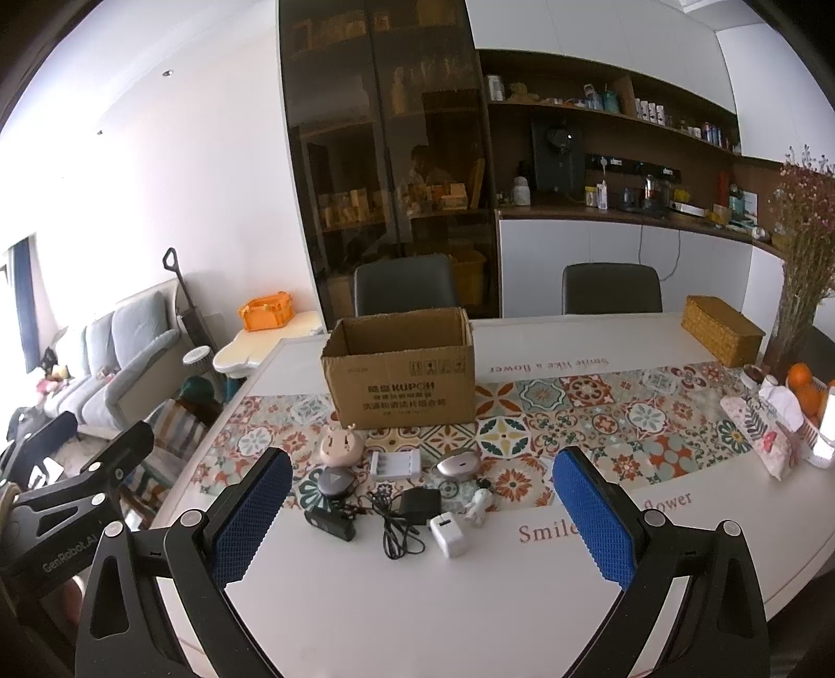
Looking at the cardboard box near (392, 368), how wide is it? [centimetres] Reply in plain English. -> That'd be about 23.0 cm.
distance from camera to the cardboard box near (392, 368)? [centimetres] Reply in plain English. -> It's 47.5 cm away.
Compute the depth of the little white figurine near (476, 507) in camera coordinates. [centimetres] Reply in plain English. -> Looks like 37.1 cm.
